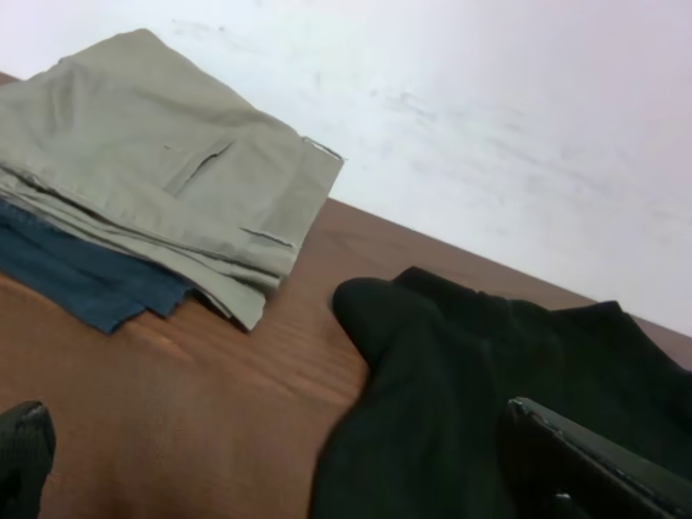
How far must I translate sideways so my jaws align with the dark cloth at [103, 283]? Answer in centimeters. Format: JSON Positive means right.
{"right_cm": -11.9}
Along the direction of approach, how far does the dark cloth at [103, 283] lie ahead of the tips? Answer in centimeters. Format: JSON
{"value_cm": 20.8}
